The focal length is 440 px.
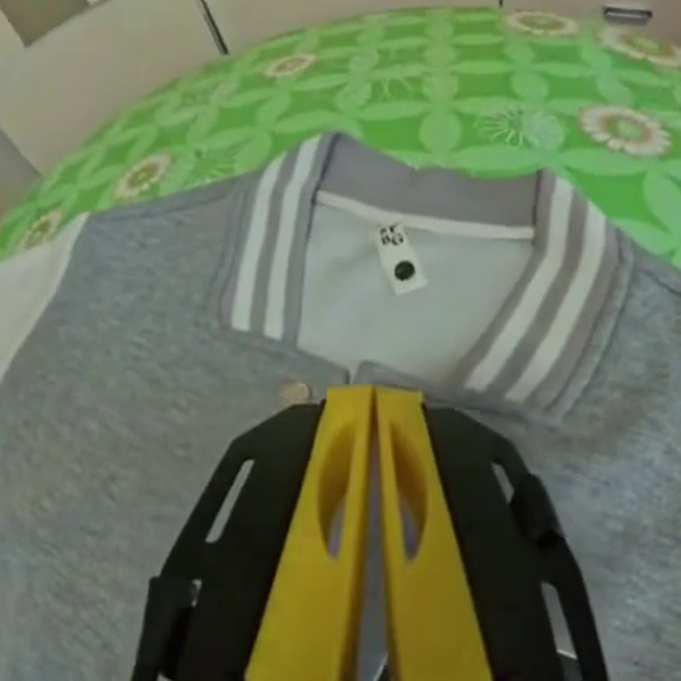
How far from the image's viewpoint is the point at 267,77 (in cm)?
47.0

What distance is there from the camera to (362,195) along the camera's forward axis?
0.950 feet

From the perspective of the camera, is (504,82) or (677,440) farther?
(504,82)

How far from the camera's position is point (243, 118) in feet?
1.392

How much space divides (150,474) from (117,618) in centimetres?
7.8

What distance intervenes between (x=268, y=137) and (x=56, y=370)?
0.259m

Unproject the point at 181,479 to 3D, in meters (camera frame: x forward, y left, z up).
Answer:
(0.213, 0.083, -0.067)

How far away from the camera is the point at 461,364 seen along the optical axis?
212 mm

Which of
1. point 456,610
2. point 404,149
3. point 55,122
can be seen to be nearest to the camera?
point 456,610

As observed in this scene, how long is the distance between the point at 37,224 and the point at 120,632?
0.459 m

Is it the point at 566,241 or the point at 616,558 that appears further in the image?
the point at 566,241

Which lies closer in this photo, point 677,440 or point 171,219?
point 677,440

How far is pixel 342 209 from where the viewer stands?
28.8 cm

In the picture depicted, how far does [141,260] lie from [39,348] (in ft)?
0.341

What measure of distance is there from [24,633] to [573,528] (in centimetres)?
30.8

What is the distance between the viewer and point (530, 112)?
0.328m

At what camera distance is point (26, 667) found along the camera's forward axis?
7.03 inches

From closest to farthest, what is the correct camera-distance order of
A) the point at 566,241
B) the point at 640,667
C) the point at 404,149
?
the point at 640,667, the point at 566,241, the point at 404,149

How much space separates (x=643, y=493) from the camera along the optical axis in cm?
15.6

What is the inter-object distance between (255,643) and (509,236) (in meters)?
0.247

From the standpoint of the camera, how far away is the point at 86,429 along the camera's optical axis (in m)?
0.252

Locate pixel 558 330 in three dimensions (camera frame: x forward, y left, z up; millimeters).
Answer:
(207, -107, 9)

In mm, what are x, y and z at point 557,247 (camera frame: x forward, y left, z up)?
(230, -117, 56)
